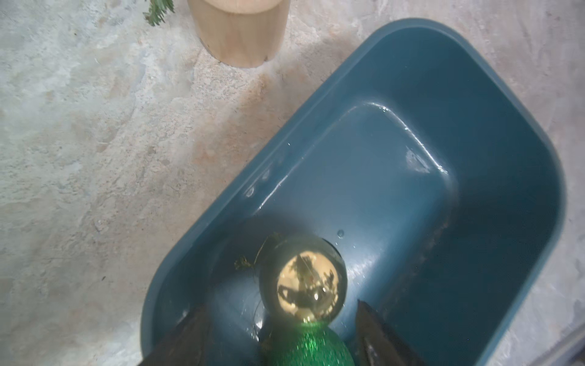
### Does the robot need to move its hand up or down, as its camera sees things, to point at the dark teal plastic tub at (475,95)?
up

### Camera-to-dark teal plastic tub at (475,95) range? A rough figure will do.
approximately 0.14 metres

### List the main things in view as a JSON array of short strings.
["dark teal plastic tub", "shiny gold ball", "glittery green object", "pale tan cylindrical object", "green sprig", "dark gripper fingers", "mottled pale surface"]

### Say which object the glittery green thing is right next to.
the shiny gold ball

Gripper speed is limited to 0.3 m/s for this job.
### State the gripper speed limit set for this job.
0.3 m/s

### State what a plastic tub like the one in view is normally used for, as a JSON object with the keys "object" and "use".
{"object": "plastic tub", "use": "holding or storing items"}

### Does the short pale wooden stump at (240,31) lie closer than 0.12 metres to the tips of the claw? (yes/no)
no

